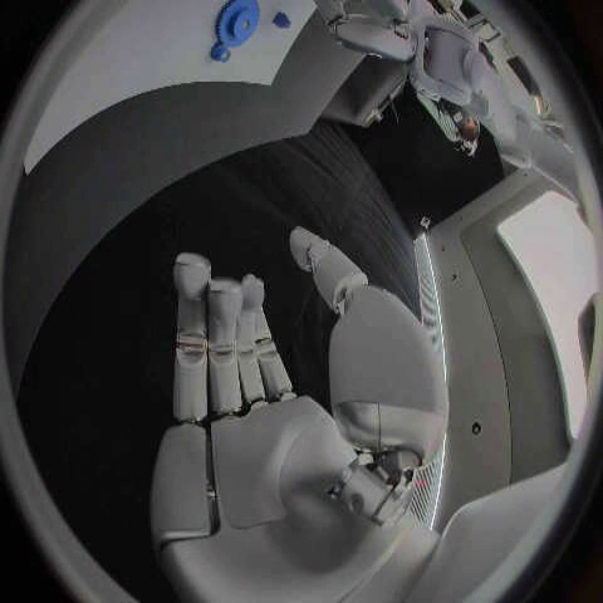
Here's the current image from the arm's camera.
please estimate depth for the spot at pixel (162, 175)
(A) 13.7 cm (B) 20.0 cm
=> (B) 20.0 cm
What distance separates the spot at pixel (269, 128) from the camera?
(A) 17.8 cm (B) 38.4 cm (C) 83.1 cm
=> (B) 38.4 cm
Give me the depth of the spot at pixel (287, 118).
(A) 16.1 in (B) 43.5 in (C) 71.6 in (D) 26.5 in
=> (A) 16.1 in
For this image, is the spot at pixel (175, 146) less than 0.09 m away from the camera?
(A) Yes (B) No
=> (B) No
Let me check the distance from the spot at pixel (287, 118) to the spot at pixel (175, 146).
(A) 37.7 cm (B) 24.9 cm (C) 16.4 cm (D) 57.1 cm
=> (A) 37.7 cm
